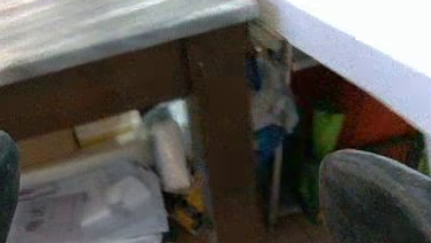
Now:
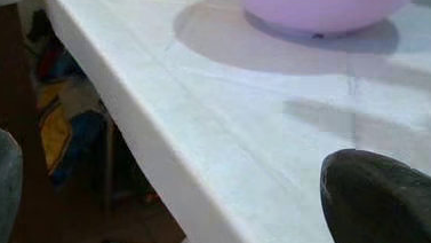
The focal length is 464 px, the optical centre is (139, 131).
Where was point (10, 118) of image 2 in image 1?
[232, 133]
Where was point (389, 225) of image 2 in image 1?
on the gripper
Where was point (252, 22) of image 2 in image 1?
out of view
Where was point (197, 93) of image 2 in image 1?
out of view
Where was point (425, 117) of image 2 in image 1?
out of view
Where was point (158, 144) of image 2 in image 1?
out of view
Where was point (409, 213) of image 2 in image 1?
on the gripper
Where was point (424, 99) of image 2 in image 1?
out of view
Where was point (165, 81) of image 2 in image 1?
out of view
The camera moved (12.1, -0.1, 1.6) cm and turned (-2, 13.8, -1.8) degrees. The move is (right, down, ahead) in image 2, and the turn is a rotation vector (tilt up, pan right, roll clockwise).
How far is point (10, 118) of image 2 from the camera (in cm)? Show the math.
Match in image 1: (232, 133)
Lens distortion: small
With the camera's turn undone = (232, 133) rotated by (2, -13.8, 1.8) degrees = (119, 118)
Shift in x = 119 - 10 = 109 px
Pixels from centre = 119 - 139 = -20 px
Depth = (focal length × move right - pixels from centre × move ahead) / shift = (464 × 12.1 - (-20) × 1.6) / 109 = (5614.4 - (-32)) / 109 = 5646.4 / 109 = 51.8 cm
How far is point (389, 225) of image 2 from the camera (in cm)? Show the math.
Match in image 1: it moves with the camera, so can't triangulate
Estimated depth ≈ 7.6 cm
